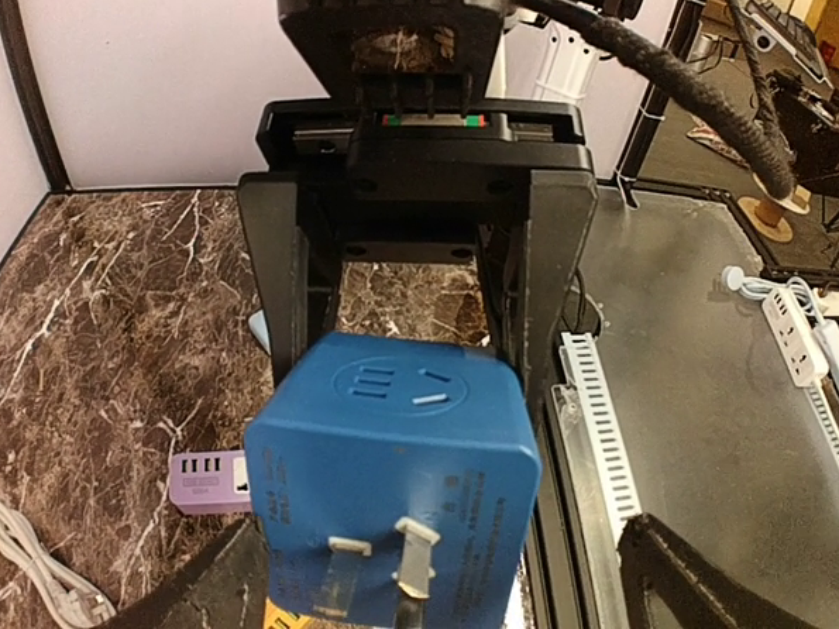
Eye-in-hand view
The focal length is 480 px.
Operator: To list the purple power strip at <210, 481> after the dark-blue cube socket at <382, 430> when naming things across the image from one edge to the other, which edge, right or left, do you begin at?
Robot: right
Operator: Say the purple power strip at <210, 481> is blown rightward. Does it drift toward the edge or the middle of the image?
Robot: the middle
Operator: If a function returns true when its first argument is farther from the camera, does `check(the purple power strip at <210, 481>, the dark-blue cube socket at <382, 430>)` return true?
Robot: yes
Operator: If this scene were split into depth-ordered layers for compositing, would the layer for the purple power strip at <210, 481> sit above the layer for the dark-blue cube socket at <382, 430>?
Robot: no
